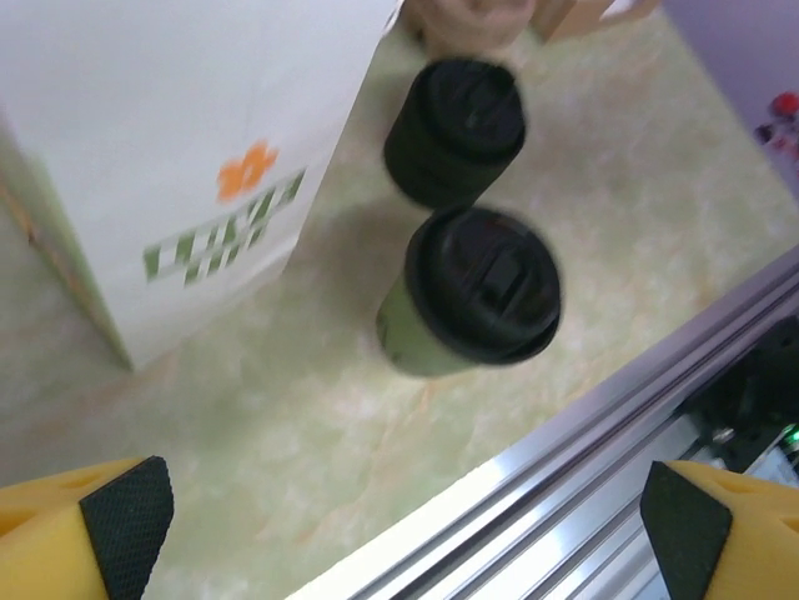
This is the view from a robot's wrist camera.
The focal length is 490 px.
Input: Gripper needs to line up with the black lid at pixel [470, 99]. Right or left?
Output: right
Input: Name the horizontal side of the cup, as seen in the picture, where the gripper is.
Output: left
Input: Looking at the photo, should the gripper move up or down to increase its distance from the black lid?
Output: down
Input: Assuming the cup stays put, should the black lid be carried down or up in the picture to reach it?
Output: down
